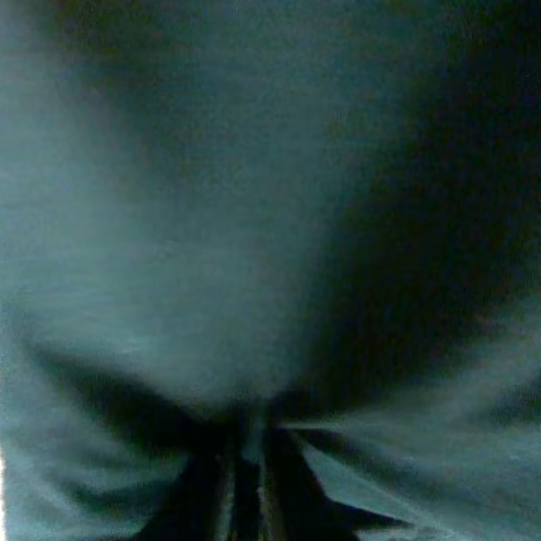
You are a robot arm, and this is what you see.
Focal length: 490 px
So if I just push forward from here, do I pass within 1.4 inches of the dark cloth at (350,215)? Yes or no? No
